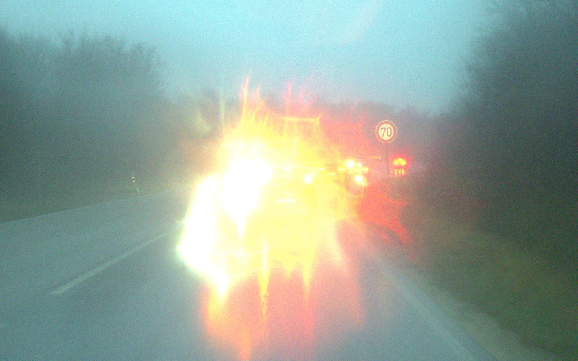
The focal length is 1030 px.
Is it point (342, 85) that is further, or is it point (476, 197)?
point (476, 197)

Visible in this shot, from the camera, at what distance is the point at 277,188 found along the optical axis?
26177 mm

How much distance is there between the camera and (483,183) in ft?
122

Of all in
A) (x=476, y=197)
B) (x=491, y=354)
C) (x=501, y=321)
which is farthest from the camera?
(x=476, y=197)

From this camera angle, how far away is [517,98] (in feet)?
116

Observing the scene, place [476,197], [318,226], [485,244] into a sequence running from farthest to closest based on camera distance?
[476,197], [318,226], [485,244]

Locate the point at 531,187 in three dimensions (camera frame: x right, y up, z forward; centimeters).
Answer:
(684, -29, 2892)

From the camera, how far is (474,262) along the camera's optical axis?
15146mm

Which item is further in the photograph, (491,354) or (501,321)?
(501,321)

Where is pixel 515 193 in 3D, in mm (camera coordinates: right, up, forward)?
(6676, -498, 30159)

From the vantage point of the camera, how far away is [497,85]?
37.9m

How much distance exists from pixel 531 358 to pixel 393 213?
2581cm

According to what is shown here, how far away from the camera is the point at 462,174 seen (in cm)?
4107

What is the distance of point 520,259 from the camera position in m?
15.9

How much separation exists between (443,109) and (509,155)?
16.4 ft

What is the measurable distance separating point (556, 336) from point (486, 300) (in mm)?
2385

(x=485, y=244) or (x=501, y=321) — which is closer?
(x=501, y=321)

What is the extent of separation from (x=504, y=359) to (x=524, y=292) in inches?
156

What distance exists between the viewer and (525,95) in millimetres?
35098

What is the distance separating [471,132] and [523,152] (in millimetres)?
4488

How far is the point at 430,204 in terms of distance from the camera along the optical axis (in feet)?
112

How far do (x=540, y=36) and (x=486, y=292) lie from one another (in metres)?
24.7

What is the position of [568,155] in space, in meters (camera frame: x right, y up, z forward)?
(7.29, 0.56, 26.73)
